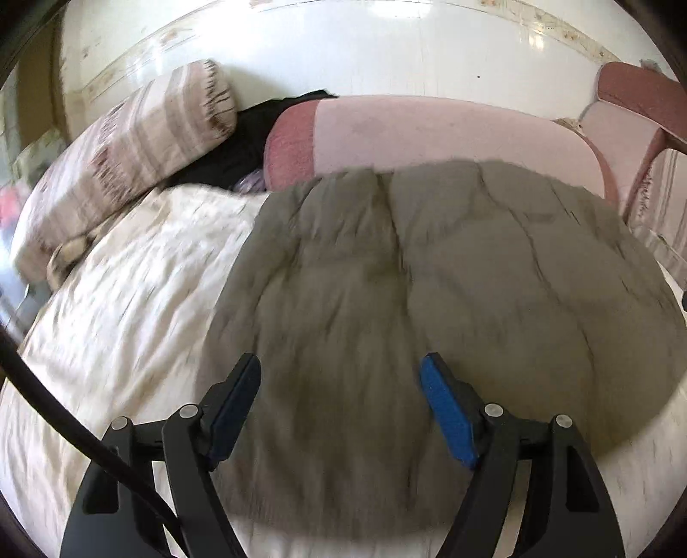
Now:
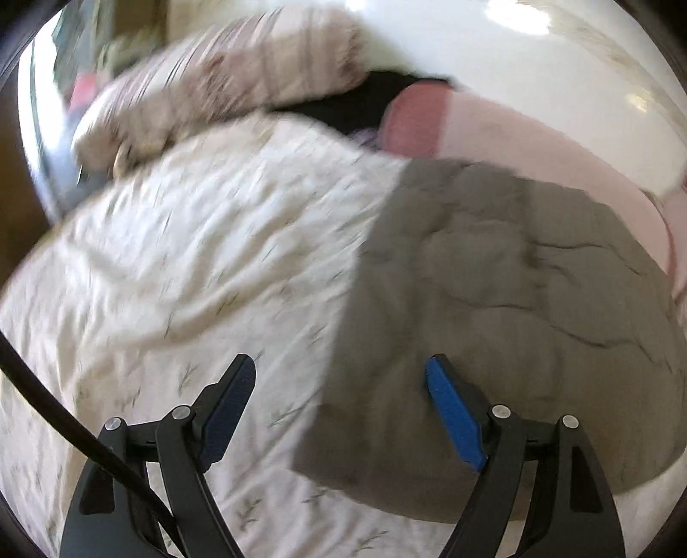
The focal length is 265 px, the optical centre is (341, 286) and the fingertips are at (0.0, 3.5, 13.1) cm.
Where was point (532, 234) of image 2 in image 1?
[394, 236]
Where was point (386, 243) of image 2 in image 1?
[233, 303]
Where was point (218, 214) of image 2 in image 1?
[134, 303]
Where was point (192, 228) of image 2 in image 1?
[117, 322]
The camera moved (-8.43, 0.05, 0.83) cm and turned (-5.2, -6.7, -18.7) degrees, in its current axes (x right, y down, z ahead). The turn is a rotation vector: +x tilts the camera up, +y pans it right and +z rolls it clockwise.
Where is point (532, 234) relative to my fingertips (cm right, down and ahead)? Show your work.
Same point in image 1: (394, 236)
Lens distortion: too large to triangulate
Depth ≈ 17.8 cm
Right of the camera ≈ 16.1 cm
Down from the camera ≈ -4.4 cm
Offset = (right, down, depth) - fingertips = (16.1, -4.4, 17.8) - (0.0, 3.5, 13.1) = (16.1, -7.9, 4.7) cm
Would the fingertips close on that exact spot? no
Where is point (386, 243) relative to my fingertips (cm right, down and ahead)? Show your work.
Same point in image 1: (233, 303)
Lens distortion: small
Without the rotation = (233, 303) rotated by (5.2, 6.7, 18.7) degrees = (271, 250)
Parallax in x = 271 - 386 = -115 px
Pixels from centre = 271 - 341 = -70 px
Depth = (focal length · move right - pixels from centre · move ahead) / parallax = (265 · (-8.43) - (-70) · 0.83) / (-115) = (-2233.95 - (-58.1)) / (-115) = -2175.85 / (-115) = 18.9 cm
Right of the camera = (x - centre x) · depth / focal length = (386 - 341) · 18.9 / 265 = 3.2 cm
Down from the camera = (y - centre y) · depth / focal length = (243 - 286) · 18.9 / 265 = -3.1 cm
Offset = (right, down, depth) - fingertips = (3.2, -3.1, 18.9) - (0.0, 3.5, 13.1) = (3.2, -6.6, 5.8) cm
Would the fingertips close on that exact spot? no
